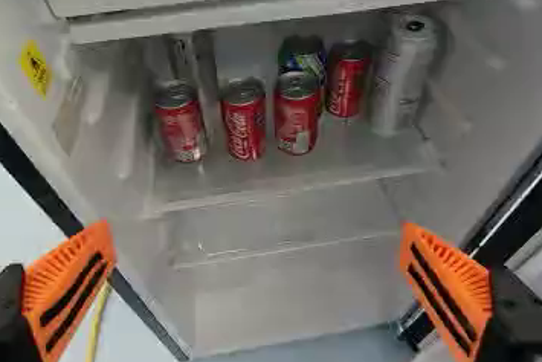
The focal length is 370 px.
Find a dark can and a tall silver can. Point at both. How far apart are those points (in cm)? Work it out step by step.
Dark can: at (296, 87), depth ~ 44.7 cm
Tall silver can: at (405, 57), depth ~ 42.2 cm
Gap across the image ~ 12.6 cm
Depth gap = 44.7 - 42.2 = 2.5 cm
Straight-line distance = sqrt(gap across the image**2 + depth gap**2) = sqrt(12.6**2 + 2.5**2) = 12.8 cm
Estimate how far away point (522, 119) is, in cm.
34.2
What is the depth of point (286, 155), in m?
0.510
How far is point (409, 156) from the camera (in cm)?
49.4
